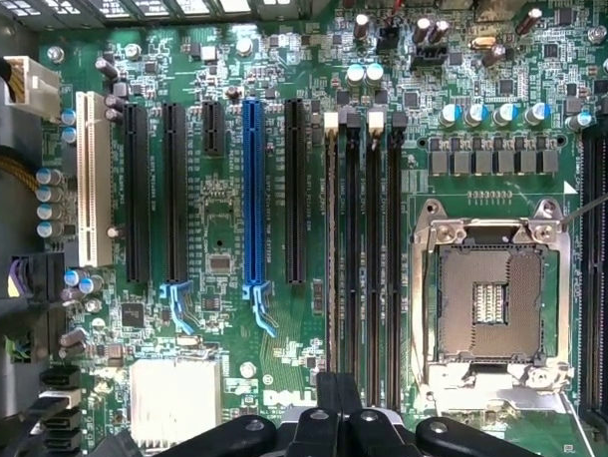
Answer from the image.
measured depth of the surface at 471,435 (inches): 3
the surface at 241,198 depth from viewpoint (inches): 8
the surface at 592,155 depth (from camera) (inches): 7
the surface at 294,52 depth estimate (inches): 8
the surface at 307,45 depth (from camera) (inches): 8
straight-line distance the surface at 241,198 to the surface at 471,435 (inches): 6
